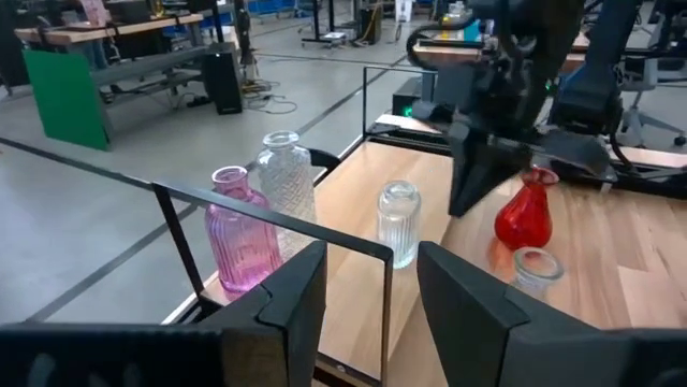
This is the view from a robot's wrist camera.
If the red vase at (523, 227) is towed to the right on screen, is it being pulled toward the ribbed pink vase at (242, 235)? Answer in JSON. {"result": "no"}
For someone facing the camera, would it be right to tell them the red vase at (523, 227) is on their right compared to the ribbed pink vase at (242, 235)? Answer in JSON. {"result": "no"}
